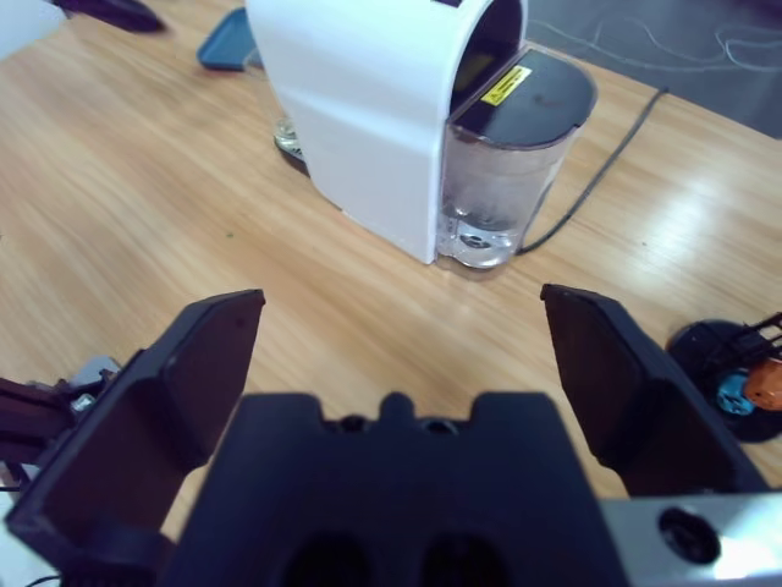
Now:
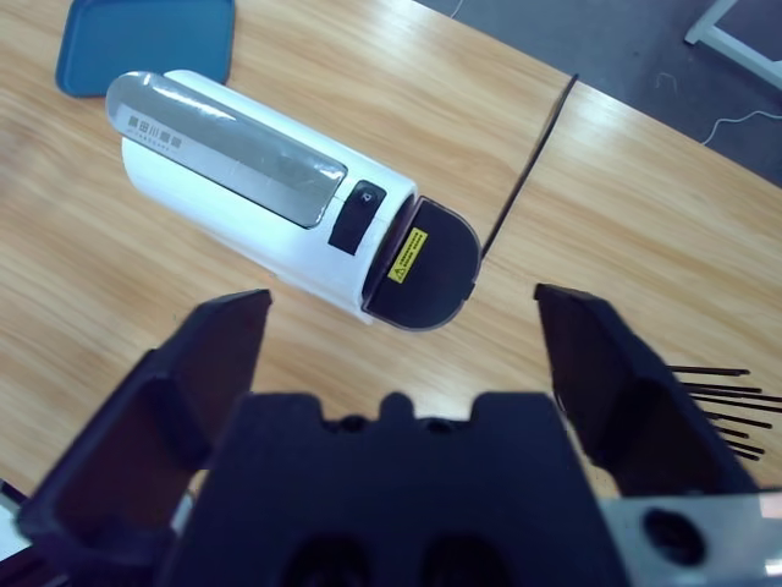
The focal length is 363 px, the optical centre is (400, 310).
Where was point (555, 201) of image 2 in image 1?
[653, 180]
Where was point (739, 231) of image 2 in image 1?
out of view
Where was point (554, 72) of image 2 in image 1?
[647, 88]
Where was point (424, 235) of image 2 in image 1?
[528, 71]
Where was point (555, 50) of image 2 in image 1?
hidden
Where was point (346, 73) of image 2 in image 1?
hidden
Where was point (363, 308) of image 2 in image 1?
[448, 122]
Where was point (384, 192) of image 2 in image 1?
out of view
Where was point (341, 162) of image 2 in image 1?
out of view
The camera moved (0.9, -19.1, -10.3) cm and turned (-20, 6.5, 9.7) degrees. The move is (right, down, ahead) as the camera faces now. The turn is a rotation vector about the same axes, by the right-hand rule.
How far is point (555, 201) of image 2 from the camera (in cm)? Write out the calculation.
In image 1: (653, 180)
Lens distortion: small
Without the rotation = (653, 180) rotated by (20, -6.5, -9.7) degrees = (606, -22)
Shift in y = -22 - 201 = -223 px
Pixels from centre = -22 - 310 = -332 px
Depth = (focal length * move down - pixels from centre * move ahead) / shift = (363 * (-19.1) - (-332) * (-10.3)) / (-223) = (-6933.3 - 3419.6) / (-223) = -10352.9 / (-223) = 46.4 cm
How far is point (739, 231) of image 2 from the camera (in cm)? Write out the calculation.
In image 1: out of view, so can't triangulate
Depth by eye: about 46.4 cm
